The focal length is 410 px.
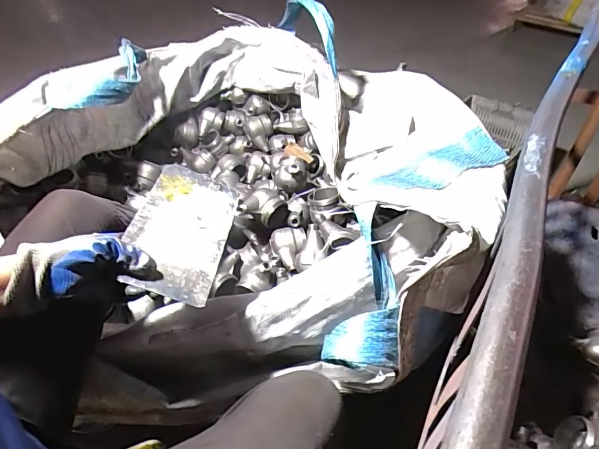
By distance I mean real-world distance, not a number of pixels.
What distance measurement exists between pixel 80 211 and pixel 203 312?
207mm

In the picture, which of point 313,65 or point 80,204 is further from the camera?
point 313,65

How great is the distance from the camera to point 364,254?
637 millimetres

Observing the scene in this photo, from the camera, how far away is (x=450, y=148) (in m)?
0.75

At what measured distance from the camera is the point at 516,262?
12.49 inches

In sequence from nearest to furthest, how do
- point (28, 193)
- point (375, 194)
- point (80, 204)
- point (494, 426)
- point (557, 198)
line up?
point (494, 426) → point (80, 204) → point (375, 194) → point (28, 193) → point (557, 198)

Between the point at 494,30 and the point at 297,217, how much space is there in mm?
1825

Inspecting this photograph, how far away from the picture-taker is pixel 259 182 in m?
1.25

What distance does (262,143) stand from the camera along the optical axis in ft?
4.17

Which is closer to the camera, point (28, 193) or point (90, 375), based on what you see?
point (90, 375)

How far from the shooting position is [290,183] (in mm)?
1017

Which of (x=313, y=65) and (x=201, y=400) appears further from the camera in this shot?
(x=313, y=65)

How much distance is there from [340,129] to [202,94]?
1.780ft

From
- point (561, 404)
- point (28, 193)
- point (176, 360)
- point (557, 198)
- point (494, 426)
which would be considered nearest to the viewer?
point (494, 426)

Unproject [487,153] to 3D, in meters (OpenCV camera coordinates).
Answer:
(0.341, -0.129, 0.738)

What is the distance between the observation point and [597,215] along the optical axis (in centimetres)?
122.0

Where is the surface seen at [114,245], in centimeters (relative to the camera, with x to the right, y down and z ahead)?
(-20.0, 2.2, 44.0)

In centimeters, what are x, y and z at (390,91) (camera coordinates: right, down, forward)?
(22.7, -33.2, 101.9)

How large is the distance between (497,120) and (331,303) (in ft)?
4.00

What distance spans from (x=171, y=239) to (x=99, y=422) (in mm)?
346

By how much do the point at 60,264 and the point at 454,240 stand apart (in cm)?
46.3

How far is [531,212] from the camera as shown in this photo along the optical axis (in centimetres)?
36.3

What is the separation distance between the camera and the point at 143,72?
1.17 metres
